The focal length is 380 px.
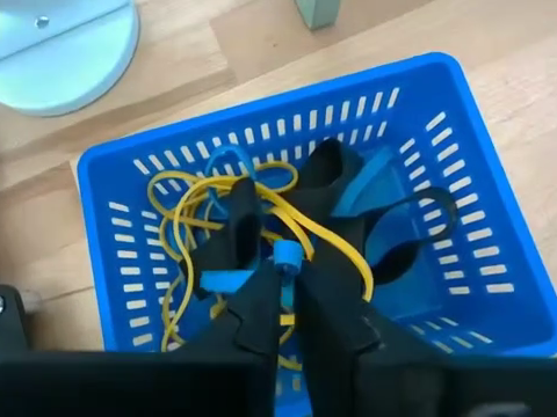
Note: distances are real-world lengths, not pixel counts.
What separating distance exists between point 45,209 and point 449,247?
208 mm

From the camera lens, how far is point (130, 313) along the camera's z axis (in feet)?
0.475

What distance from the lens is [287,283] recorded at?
0.326 feet

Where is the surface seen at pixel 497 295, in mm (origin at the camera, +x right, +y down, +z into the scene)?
(83, 34, 149)

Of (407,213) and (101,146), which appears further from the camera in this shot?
(407,213)

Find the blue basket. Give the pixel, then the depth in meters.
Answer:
(304, 220), 0.147 meters

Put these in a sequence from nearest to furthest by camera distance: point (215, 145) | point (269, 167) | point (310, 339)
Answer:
point (310, 339), point (215, 145), point (269, 167)

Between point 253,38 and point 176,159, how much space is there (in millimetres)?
100

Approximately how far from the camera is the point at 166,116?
8.26 inches

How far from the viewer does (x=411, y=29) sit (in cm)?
21.7

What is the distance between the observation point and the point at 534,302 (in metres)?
0.133

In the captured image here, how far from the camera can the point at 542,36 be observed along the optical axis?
21.5 centimetres

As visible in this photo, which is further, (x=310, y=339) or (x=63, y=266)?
(x=63, y=266)

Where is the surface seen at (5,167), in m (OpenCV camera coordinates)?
(-0.159, -0.024, 0.205)

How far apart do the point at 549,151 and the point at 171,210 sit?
19.6 cm

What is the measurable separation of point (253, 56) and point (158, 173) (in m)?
0.095

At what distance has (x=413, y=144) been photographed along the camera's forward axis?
18.0cm

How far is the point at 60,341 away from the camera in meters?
0.185
